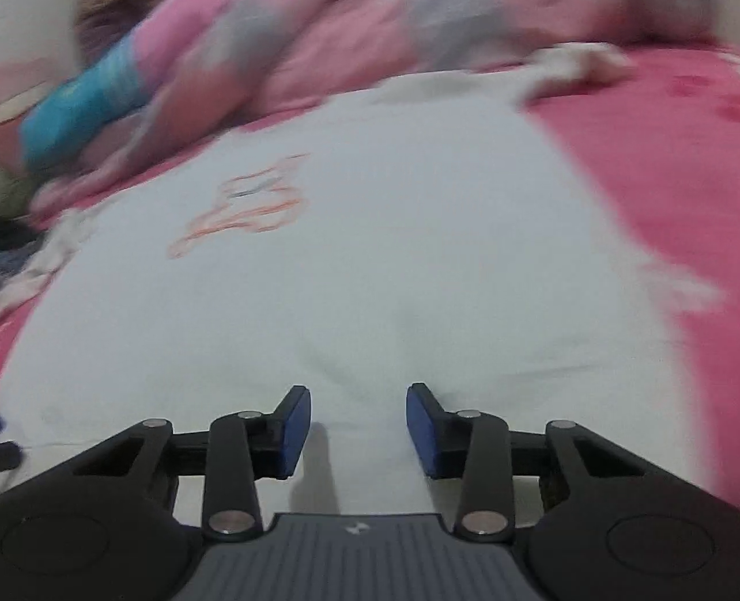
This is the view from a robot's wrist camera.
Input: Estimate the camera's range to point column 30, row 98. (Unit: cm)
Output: 108.0
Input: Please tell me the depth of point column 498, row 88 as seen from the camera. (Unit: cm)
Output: 39.4
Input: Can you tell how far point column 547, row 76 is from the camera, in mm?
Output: 383
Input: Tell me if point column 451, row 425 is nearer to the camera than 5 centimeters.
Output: Nope.
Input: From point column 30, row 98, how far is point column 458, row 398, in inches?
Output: 69.1
